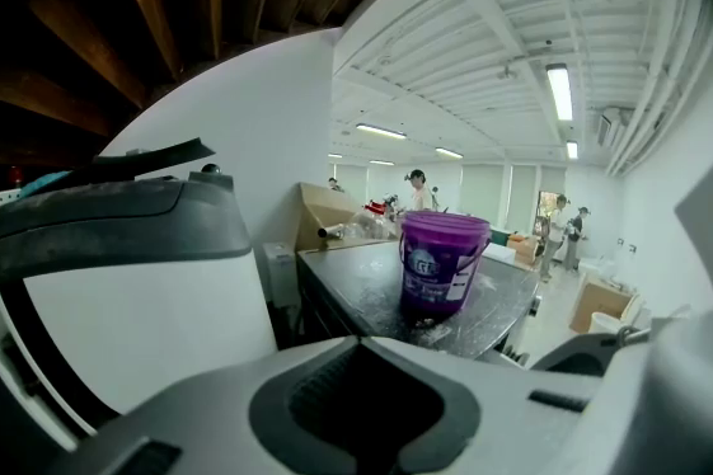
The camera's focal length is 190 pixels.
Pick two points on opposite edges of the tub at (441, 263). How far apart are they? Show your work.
Actual size ≈ 12.5 cm
Opposite edges: (403, 266), (475, 270)
Size in the image = √((475 - 403)² + (270 - 266)²) = 72 px
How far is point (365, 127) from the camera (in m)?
3.238
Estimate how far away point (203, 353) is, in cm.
16.4
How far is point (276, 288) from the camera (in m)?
1.027
